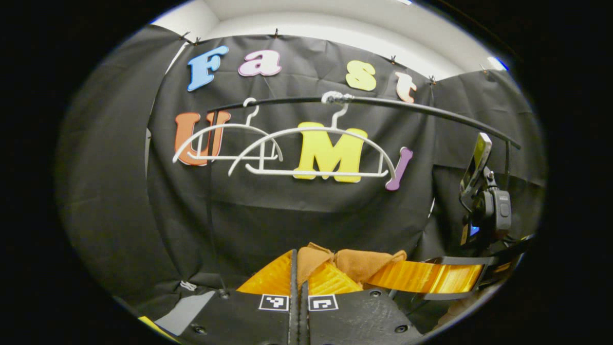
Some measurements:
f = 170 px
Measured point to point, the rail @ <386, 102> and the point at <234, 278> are 48 inches apart.
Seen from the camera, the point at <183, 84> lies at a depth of 22 inches.
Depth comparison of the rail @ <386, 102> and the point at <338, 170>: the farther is the point at <338, 170>.
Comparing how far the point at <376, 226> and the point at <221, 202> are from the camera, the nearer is the point at <221, 202>.
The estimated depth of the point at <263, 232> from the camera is 29 inches.
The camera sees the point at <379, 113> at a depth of 29 inches.
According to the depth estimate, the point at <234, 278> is 30 inches from the camera.
